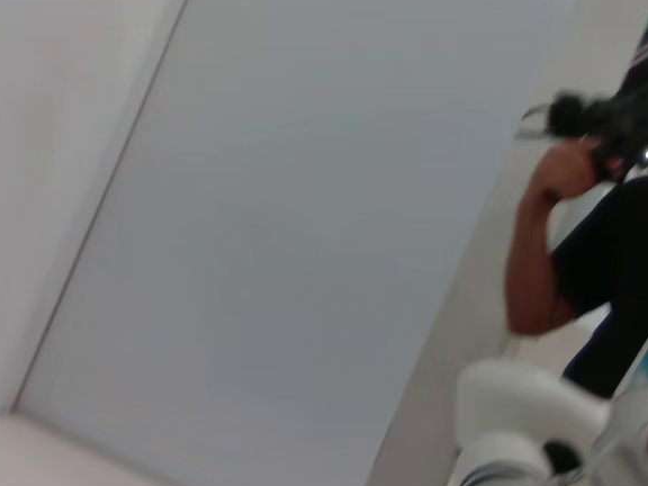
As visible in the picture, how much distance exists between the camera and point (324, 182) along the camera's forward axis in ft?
2.34

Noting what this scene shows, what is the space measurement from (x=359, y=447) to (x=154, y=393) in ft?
0.75

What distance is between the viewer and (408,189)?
0.70 m

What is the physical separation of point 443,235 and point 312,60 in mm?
226

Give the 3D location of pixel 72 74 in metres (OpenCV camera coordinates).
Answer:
(-0.223, -0.149, 0.607)

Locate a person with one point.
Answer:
(582, 241)

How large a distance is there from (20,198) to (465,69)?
1.448ft

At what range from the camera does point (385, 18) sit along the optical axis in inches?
27.45

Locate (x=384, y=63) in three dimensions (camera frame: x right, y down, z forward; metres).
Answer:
(0.061, -0.183, 0.701)

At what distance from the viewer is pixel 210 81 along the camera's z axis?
72.3 centimetres

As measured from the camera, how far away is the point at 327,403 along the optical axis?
2.351ft

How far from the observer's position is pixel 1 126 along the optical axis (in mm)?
543

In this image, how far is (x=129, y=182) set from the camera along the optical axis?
73.5 centimetres

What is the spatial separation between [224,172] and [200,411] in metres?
0.26

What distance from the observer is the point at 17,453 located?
67.2cm

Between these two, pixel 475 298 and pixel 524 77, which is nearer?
pixel 524 77

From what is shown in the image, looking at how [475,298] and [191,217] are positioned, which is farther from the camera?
[475,298]
